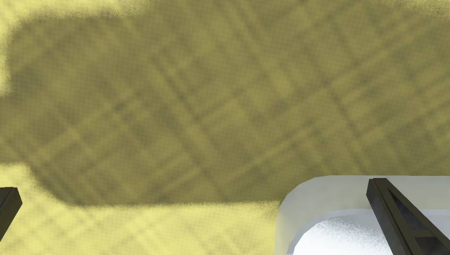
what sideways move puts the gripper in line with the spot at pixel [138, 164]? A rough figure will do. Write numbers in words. Two centimetres to the left
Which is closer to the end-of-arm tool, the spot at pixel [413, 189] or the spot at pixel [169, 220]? The spot at pixel [169, 220]
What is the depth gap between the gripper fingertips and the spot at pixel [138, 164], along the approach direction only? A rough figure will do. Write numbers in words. Two centimetres
